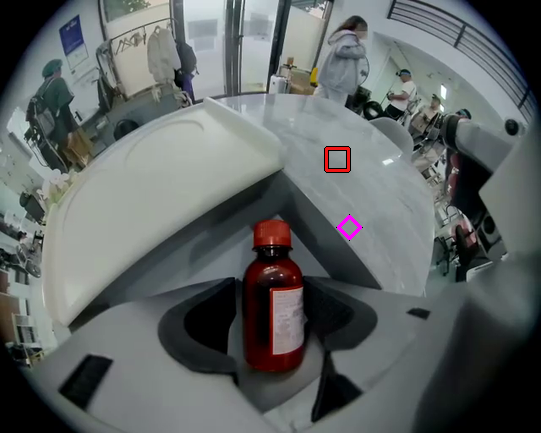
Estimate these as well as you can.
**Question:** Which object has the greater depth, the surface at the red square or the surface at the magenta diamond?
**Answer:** The surface at the red square.

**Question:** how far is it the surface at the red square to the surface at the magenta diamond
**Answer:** 5.8 in.

